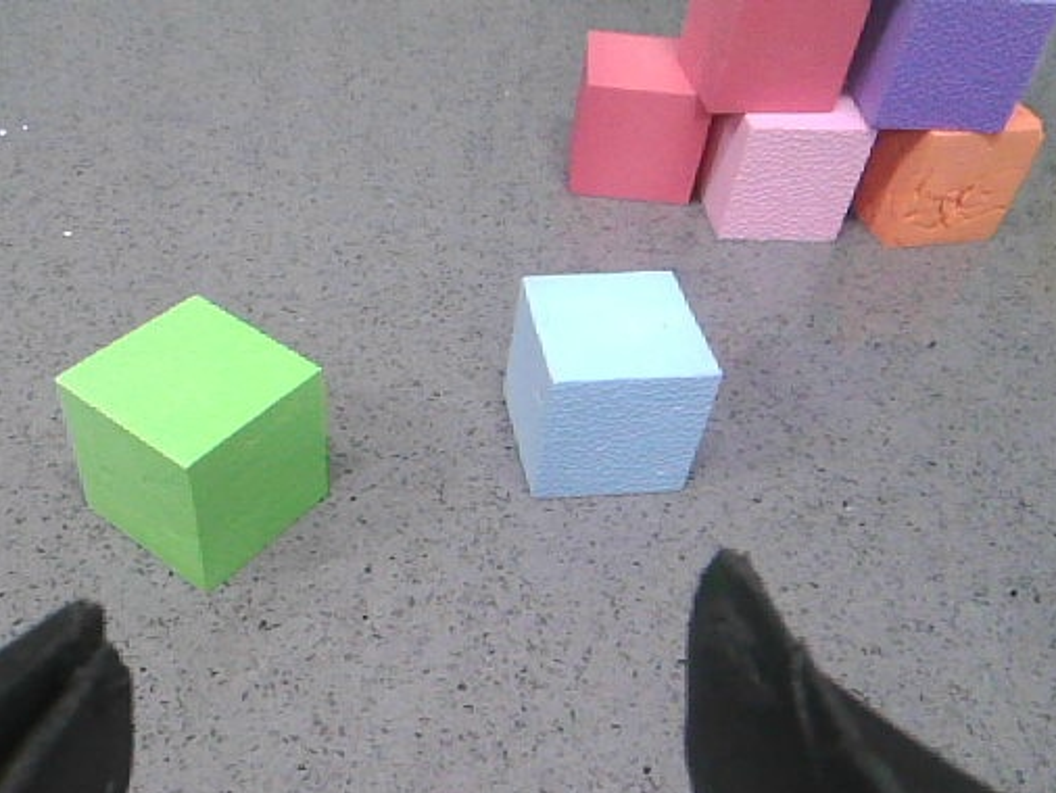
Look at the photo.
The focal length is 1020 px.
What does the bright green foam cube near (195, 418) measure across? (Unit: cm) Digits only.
9.0
